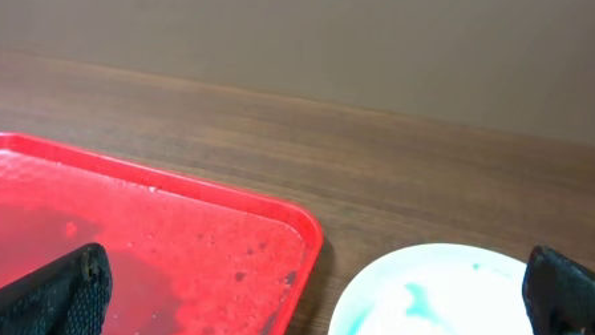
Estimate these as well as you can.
camera range to the red tray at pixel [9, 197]	39 cm
